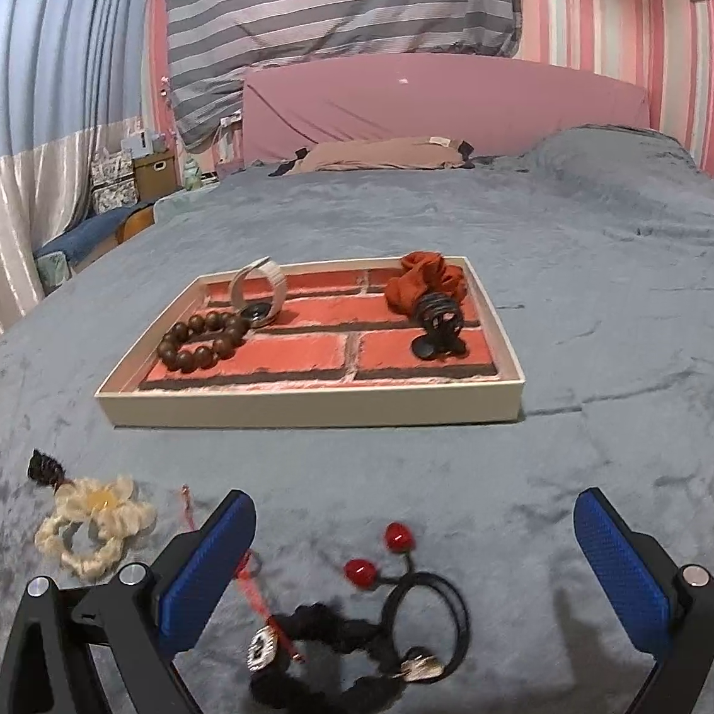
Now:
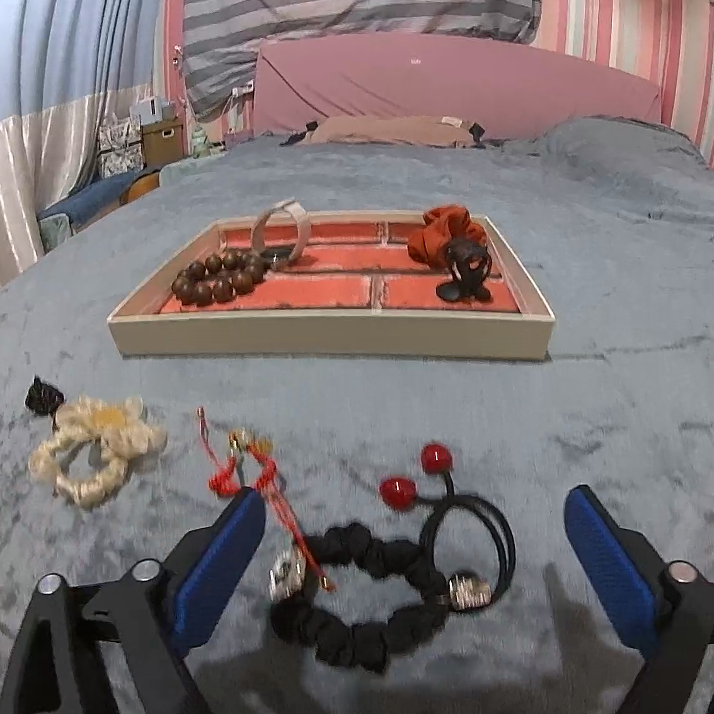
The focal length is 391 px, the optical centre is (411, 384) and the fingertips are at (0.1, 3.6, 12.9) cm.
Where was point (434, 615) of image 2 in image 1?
[391, 685]
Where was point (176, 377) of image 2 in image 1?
[162, 451]
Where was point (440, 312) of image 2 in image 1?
[410, 379]
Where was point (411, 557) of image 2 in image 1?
[372, 634]
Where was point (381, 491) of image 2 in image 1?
[346, 572]
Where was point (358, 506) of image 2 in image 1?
[325, 586]
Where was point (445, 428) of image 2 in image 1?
[411, 503]
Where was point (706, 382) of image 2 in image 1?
[689, 426]
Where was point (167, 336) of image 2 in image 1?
[151, 411]
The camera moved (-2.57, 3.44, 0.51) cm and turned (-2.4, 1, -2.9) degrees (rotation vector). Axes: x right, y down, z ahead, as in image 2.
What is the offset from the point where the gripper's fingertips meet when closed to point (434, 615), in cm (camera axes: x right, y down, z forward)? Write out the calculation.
In image 1: (391, 685)
Lens distortion: too large to triangulate
Depth by eye ≈ 12.2 cm
Right of the camera ≈ 0.8 cm
Down from the camera ≈ 8.3 cm
From the fingertips = (right, down, depth) - fingertips = (0.8, 8.3, 12.2) - (0.1, 3.6, 12.9) = (0.7, 4.7, -0.7) cm
Would closing now pinch that exact spot? no
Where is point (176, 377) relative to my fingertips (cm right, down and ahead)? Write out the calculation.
In image 1: (162, 451)
Lens distortion: too large to triangulate
Depth by eye ≈ 23.1 cm
Right of the camera ≈ -16.0 cm
Down from the camera ≈ -0.4 cm
From the fingertips = (right, down, depth) - fingertips = (-16.0, -0.4, 23.1) - (0.1, 3.6, 12.9) = (-16.1, -4.0, 10.2) cm
Would closing now pinch that exact spot? no
